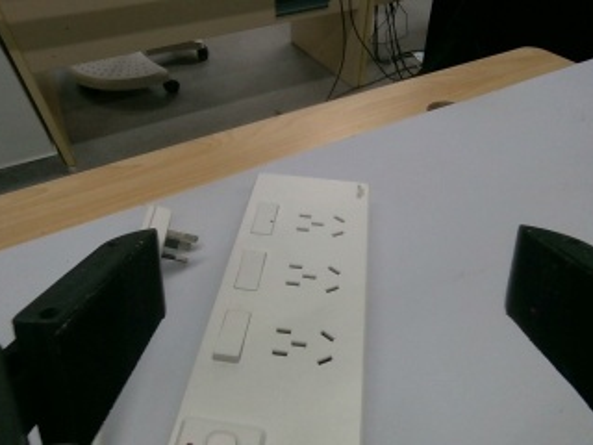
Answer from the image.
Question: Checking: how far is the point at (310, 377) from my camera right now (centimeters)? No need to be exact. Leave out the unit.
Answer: 20

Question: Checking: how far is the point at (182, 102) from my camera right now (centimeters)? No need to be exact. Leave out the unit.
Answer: 162

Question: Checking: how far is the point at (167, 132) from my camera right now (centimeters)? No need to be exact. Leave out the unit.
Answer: 147

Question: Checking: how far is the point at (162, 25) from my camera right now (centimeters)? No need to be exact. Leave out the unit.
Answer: 119

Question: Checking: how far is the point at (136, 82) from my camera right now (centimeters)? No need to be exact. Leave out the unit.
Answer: 157

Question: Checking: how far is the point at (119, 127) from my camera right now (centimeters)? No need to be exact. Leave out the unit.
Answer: 150

